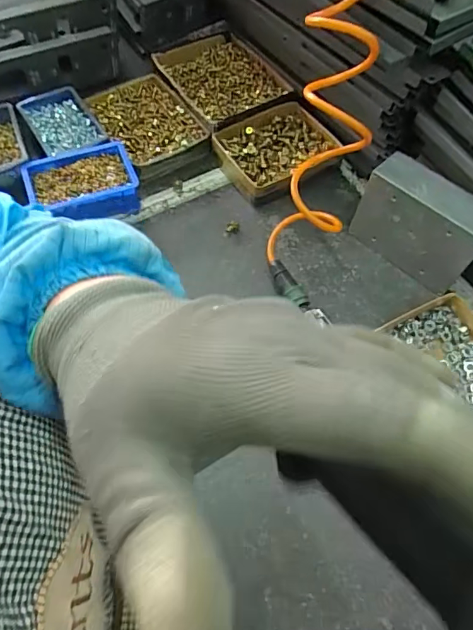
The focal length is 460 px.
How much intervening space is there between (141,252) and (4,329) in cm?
7.4

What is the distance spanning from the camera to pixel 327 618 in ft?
1.53

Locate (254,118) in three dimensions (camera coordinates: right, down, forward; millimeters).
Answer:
(29, -317, 733)

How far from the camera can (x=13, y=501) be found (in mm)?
206

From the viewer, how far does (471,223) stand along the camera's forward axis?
55.4 centimetres

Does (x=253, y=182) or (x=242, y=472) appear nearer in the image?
(x=242, y=472)

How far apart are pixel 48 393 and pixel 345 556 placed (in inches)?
15.47

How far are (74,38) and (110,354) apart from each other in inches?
31.32

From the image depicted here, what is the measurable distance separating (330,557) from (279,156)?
1.812 feet

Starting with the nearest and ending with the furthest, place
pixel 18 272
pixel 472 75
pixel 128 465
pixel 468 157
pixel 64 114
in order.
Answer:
pixel 128 465, pixel 18 272, pixel 472 75, pixel 468 157, pixel 64 114

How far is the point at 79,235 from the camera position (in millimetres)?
223

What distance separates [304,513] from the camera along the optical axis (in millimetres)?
505

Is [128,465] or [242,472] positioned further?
[242,472]

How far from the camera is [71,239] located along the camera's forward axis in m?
0.22

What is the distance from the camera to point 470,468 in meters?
0.12

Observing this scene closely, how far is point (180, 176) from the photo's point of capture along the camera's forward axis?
2.383ft

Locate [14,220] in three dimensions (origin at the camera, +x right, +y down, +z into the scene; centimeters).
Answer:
(-14.2, -6.0, 29.3)

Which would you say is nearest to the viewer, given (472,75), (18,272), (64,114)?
(18,272)

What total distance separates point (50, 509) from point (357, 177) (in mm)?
669

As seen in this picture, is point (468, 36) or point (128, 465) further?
point (468, 36)

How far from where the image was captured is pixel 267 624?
1.513ft

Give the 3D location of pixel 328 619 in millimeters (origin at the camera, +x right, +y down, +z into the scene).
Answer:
(90, 297, 466)

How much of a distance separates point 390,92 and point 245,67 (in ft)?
1.01
